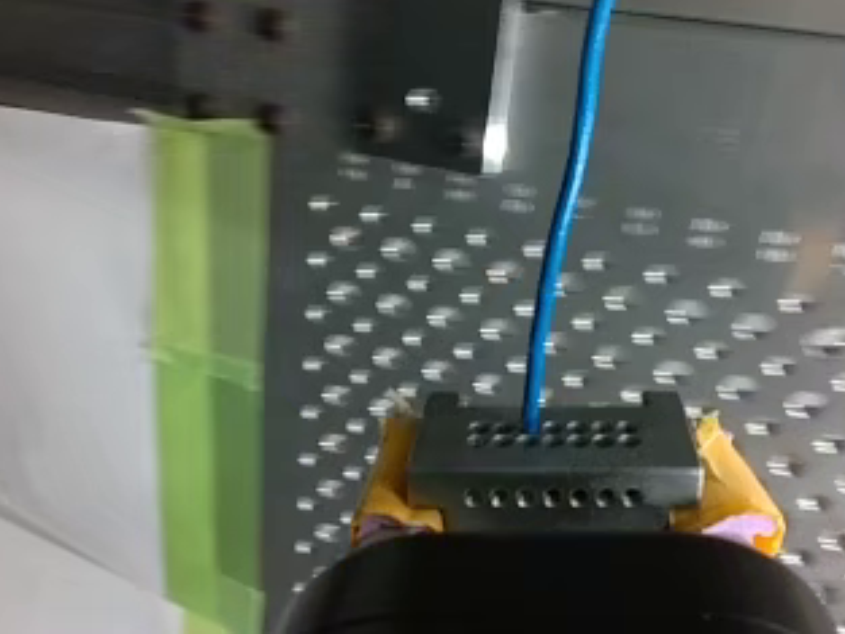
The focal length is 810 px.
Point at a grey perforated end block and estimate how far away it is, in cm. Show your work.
Position in the image: (592, 476)
Edges: (411, 462), (697, 462)
Apparent span = 697 - 411 = 286 px
Physical span ≈ 3.9 cm
Depth = focal length × physical span / apparent span = 810 × 3.9 / 286 = 11.0 cm
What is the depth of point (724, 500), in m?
0.113
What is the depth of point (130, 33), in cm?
29.3
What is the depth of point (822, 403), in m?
0.240
